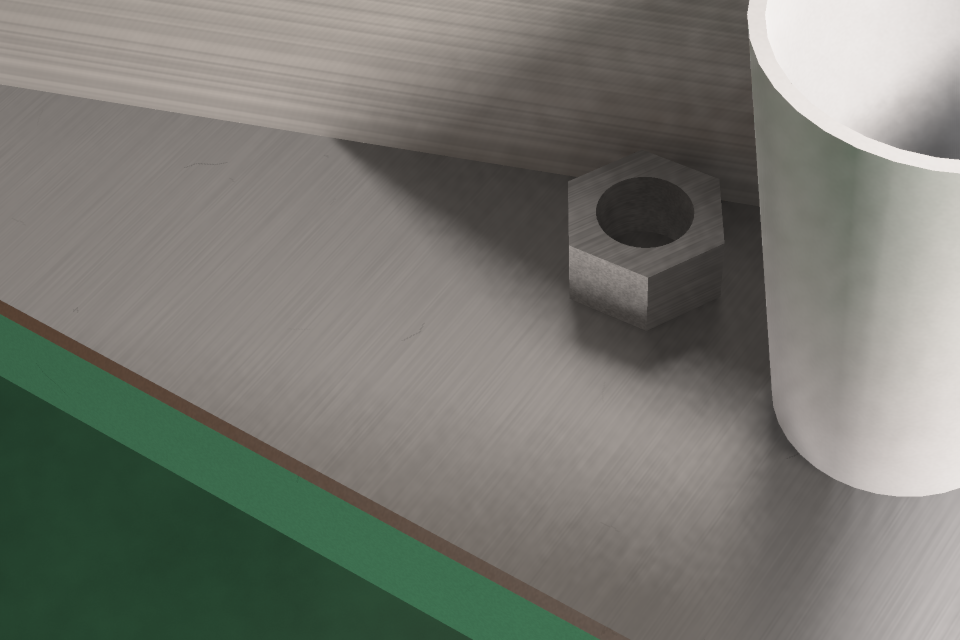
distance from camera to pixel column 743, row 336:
0.433 m
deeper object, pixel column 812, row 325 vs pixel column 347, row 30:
pixel column 347, row 30
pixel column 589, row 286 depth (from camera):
0.434 m
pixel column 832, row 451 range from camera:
0.401 m
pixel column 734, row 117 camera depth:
0.439 m
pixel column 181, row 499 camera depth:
1.203 m
